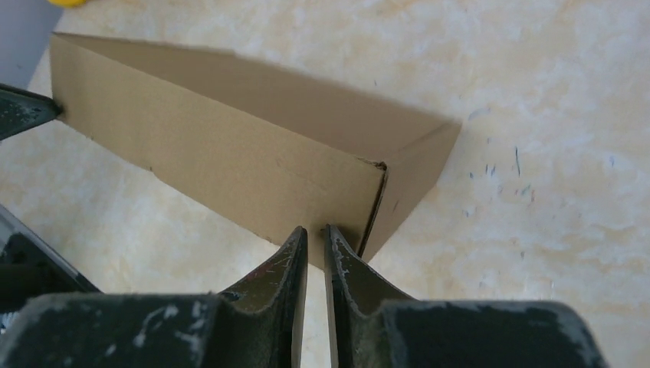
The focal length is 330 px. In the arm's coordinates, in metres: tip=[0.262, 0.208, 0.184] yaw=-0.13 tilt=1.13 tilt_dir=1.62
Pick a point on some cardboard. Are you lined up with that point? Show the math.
Cardboard: at (290, 149)
Spot straight below the gripper: (319, 232)
Error right in the image ≈ -0.010 m
Error up in the image ≈ 0.036 m
Image right, in the arm's axes = (cos(yaw), sin(yaw)) = (cos(-0.13), sin(-0.13)) = (0.992, -0.130)
Image up, in the arm's axes = (-sin(yaw), cos(yaw)) = (0.130, 0.992)
Move = error right × image right + error up × image up = -0.010 × (0.992, -0.130) + 0.036 × (0.130, 0.992) = (-0.005, 0.037) m
Target = tip + move = (0.262, 0.208) + (-0.005, 0.037) = (0.257, 0.245) m
Distance to move = √((-0.005)² + 0.037²) = 0.037 m
Lined up (within 0.02 m)? 0.037 ≥ 0.02, so no
